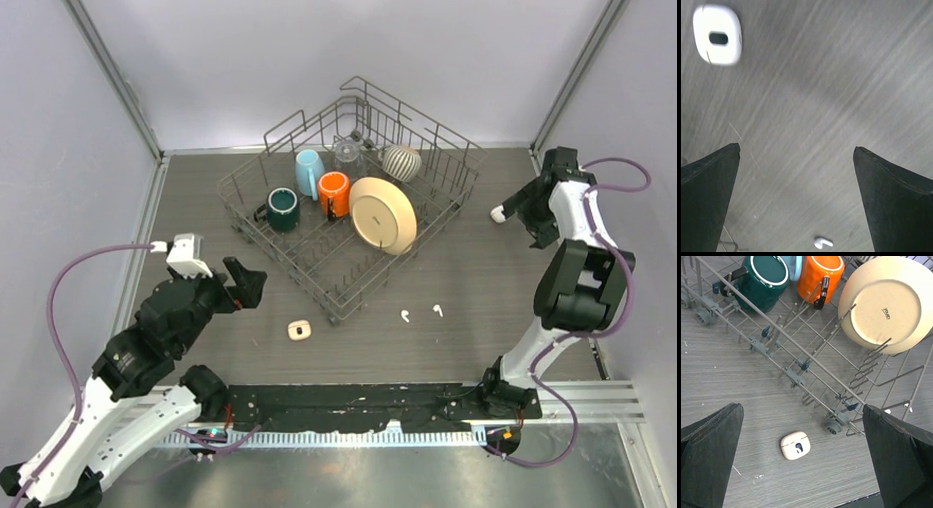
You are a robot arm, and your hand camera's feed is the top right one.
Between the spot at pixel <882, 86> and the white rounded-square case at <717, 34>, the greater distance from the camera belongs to the spot at pixel <882, 86>.
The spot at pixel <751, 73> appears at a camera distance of 22.5 cm.
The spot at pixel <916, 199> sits 7.0 cm from the camera.
